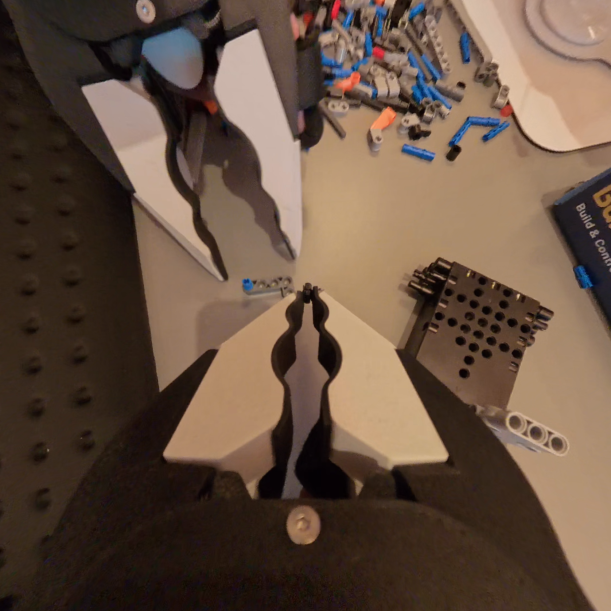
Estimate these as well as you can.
**Question:** camera to the black perforated block at pixel <481, 331> distance pls
**Answer:** 6.6 inches, roughly.

**Question:** Depth order question: does point <256, 82> come after point <78, 160> going away from the camera?
**Answer:** no

**Question:** In the actual world, the black perforated block at pixel <481, 331> is how far from point <178, 334>?
**Answer:** They're about 7.1 inches apart.

**Question:** What's the depth to point <178, 334>?
**Answer:** Approximately 7.1 inches.

**Question:** Which one is less deep in the scene, the grey beam at pixel <271, 285> or point <362, 37>?
**Answer:** The grey beam at pixel <271, 285> is nearer.

